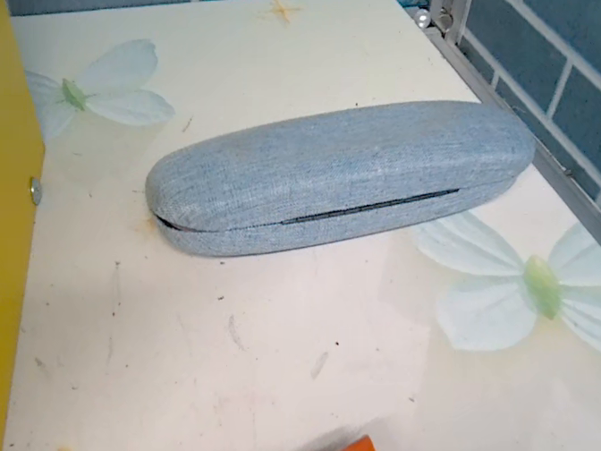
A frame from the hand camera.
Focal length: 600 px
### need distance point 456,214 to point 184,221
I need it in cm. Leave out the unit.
12.1

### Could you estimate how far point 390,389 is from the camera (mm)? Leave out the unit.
204

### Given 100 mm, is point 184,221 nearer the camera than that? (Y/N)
N

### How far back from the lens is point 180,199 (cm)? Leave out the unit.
22.4

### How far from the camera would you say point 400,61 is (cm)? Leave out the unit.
36.2

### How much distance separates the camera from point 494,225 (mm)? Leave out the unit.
269

